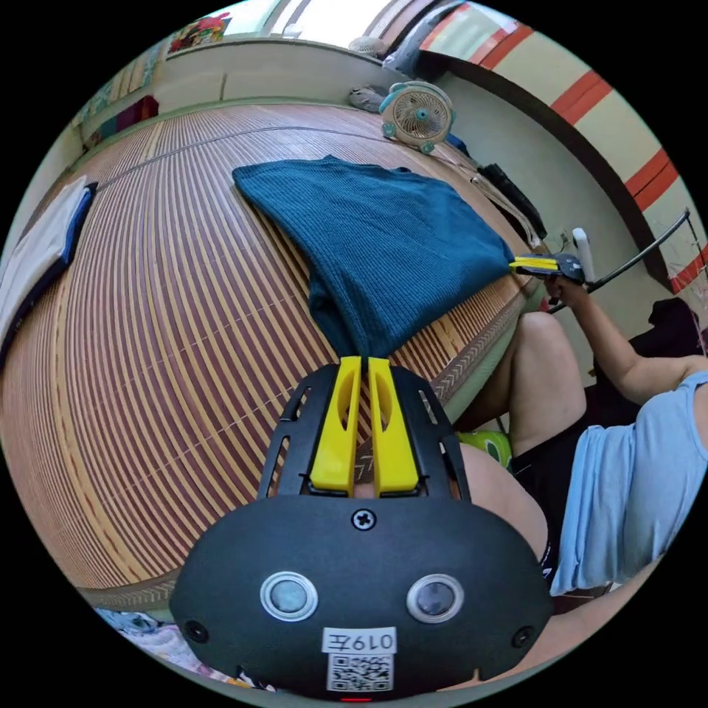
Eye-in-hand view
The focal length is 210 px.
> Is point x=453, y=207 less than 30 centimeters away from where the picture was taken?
no
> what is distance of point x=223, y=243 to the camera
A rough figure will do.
24 centimeters
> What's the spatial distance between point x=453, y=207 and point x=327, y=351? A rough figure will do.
66 centimeters
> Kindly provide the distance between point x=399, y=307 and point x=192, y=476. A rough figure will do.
34 centimeters
